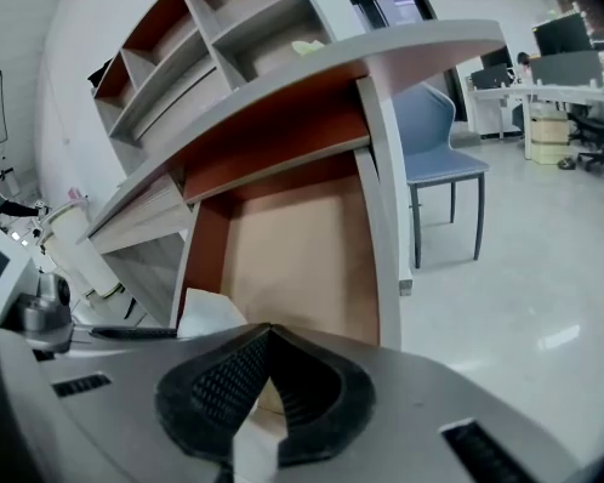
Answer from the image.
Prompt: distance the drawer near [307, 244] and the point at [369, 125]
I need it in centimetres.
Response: 11.7

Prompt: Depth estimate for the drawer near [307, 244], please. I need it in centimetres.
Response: 18.3

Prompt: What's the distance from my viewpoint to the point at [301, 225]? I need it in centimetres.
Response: 19.2

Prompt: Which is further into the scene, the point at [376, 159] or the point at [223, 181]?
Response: point at [223, 181]

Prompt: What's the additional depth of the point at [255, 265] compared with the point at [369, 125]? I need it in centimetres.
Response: 8.7

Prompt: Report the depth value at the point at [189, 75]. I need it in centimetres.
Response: 39.6

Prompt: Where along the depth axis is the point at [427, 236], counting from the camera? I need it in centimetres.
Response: 103.6

